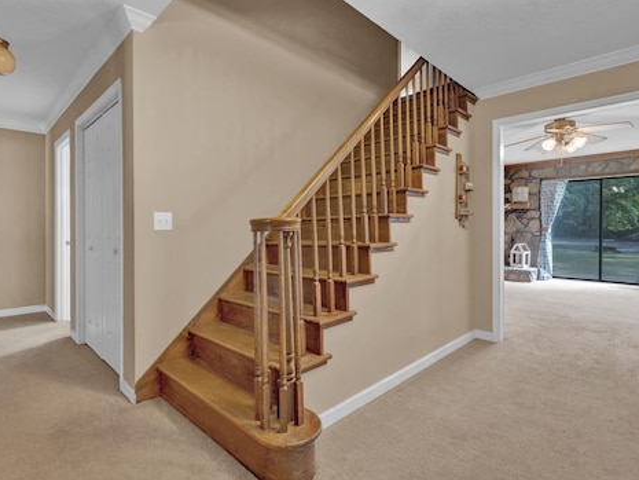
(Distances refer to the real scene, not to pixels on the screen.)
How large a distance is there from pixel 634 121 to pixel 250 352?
18.9 ft

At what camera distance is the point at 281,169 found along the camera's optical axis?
307 cm

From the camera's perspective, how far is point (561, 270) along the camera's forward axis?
318 inches

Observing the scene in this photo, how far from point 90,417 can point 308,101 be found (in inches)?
109

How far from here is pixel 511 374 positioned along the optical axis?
2.83 metres

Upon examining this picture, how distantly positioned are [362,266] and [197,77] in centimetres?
166

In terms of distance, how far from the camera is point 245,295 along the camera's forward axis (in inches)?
106

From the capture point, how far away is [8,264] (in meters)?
4.31

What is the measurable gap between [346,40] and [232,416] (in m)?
3.47

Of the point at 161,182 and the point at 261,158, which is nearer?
the point at 161,182

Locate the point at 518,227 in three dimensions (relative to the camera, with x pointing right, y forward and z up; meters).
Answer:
(4.12, 8.12, 0.28)

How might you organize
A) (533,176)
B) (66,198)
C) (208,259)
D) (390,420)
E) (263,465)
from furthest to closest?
(533,176)
(66,198)
(208,259)
(390,420)
(263,465)

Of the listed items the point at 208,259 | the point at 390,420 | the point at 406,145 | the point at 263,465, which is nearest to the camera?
the point at 263,465

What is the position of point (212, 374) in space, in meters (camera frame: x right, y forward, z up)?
(-0.64, 2.24, -0.79)

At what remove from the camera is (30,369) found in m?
2.75

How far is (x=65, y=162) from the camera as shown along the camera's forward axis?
3.96 metres

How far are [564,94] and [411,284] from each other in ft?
6.69

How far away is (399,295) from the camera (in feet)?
8.67

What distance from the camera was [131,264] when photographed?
222 centimetres

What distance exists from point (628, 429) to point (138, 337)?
274 centimetres

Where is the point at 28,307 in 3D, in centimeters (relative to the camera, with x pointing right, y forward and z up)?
(-357, 445, -81)

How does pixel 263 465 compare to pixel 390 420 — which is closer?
pixel 263 465

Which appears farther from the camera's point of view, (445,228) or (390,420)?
(445,228)
